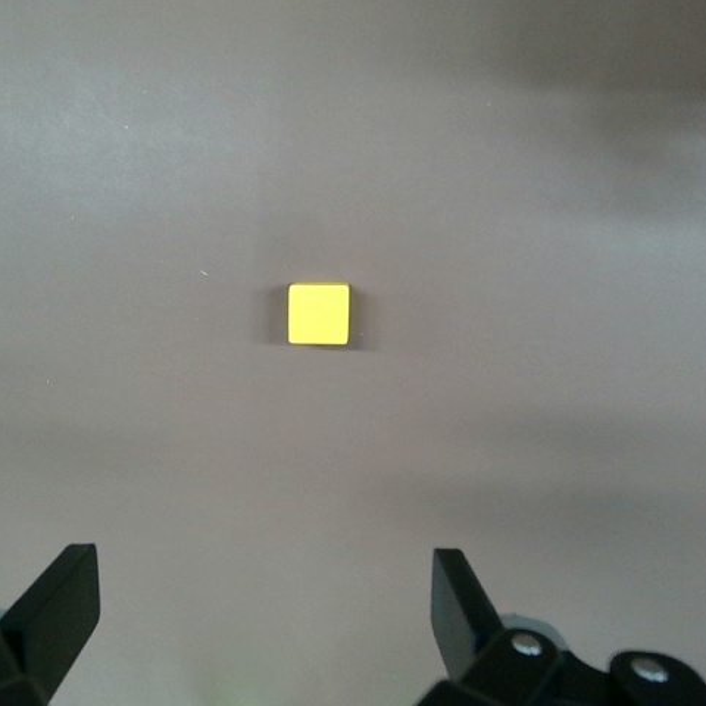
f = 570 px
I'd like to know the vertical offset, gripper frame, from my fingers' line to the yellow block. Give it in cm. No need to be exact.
6 cm up.
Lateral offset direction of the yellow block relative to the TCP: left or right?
Right.
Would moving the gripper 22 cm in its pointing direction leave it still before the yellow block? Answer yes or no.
Yes.
